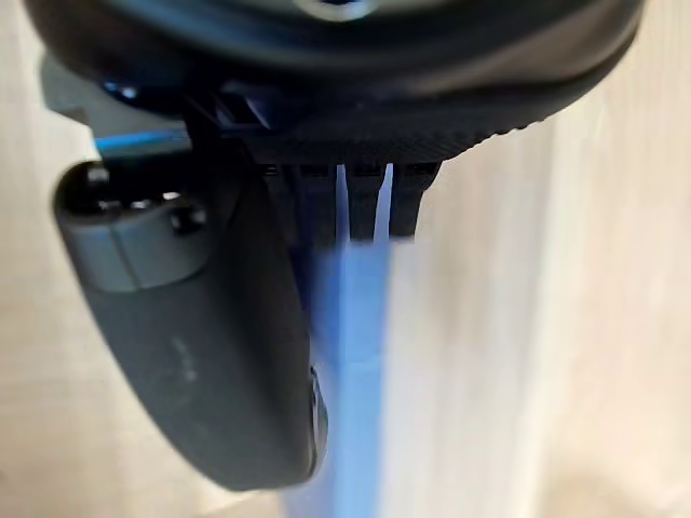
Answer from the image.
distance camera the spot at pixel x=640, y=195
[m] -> 0.144 metres
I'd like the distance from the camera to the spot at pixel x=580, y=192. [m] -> 0.136 metres
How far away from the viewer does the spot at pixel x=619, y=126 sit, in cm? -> 13.4 centimetres
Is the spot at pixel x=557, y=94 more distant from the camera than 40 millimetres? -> yes
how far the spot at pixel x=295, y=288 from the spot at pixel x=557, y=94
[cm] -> 6.4 centimetres
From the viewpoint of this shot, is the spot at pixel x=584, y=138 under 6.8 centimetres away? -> no
